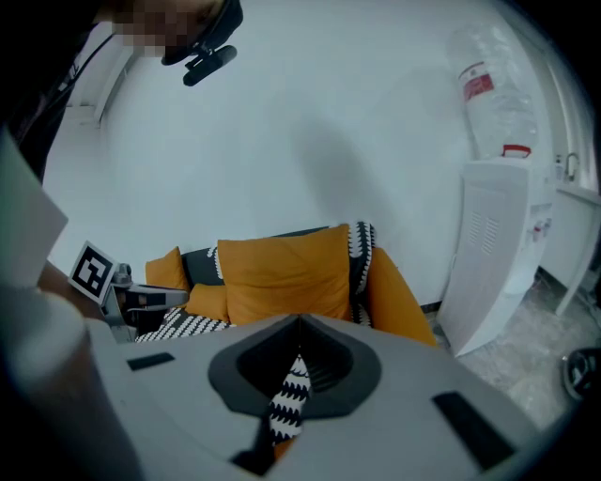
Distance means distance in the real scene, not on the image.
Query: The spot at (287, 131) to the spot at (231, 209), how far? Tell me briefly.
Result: roughly 42.2 cm
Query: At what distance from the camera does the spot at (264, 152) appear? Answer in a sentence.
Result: That's 49.2 cm.
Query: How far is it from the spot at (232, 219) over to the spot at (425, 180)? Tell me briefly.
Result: Around 84.2 cm, point to point.
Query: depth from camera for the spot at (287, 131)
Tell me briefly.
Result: Depth: 44.4 cm.
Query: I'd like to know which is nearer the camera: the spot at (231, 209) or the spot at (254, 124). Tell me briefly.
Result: The spot at (254, 124), it seems.
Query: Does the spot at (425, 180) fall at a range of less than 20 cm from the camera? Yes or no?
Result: no
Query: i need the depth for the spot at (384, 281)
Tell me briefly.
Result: 36.2 cm or so.
